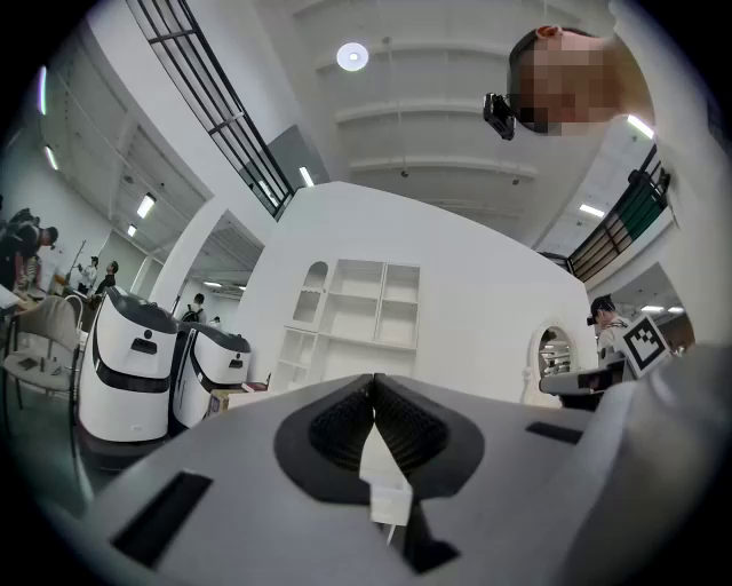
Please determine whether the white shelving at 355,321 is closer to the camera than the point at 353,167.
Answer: yes
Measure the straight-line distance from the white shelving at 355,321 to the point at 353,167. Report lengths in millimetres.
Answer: It's about 5242 mm.
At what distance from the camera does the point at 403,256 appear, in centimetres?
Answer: Roughly 169.7 cm from the viewpoint.
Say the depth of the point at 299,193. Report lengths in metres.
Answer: Approximately 2.731 m.
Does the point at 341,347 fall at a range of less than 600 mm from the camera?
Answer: no
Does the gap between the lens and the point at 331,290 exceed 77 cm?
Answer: yes
